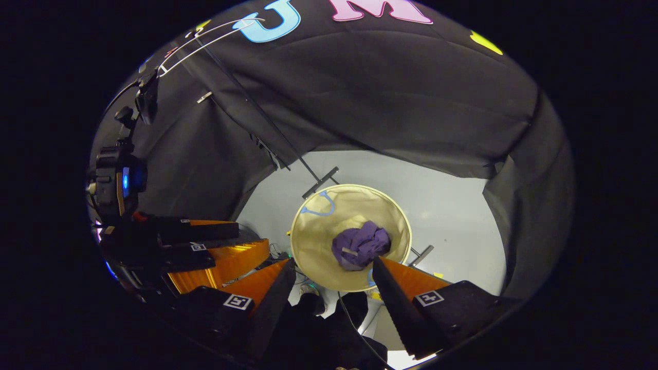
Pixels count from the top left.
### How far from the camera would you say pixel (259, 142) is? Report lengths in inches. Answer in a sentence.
The distance from the camera to pixel (259, 142) comes out to 48.5 inches.

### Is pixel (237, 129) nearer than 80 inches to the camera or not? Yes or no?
yes

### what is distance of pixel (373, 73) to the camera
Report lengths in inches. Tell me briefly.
Pixel (373, 73) lies at roughly 18.8 inches from the camera.

